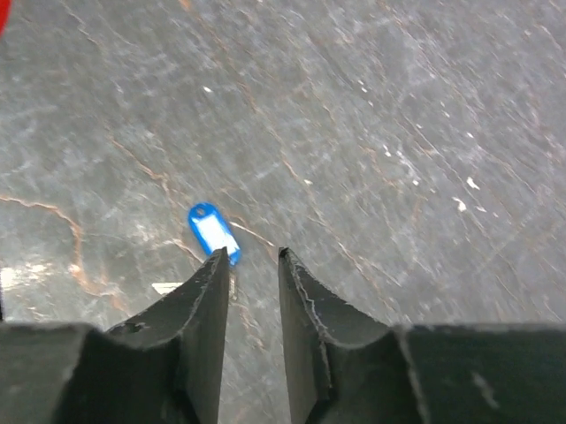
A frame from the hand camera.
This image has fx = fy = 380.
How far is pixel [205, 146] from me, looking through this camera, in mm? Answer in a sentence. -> Along the camera's viewing axis, pixel [205, 146] is 277 mm out.
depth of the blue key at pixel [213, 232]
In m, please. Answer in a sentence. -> Relative to the camera, the blue key at pixel [213, 232] sits at a depth of 0.255 m.
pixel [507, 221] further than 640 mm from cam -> No
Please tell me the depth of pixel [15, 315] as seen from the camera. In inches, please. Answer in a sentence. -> The range from the camera to pixel [15, 315] is 8.4 in.
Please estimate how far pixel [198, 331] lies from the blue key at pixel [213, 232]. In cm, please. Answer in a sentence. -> Taking depth into account, pixel [198, 331] and the blue key at pixel [213, 232] are 18.5 cm apart.
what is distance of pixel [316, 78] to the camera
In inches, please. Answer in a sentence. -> From the lens, pixel [316, 78] is about 12.6 in away.
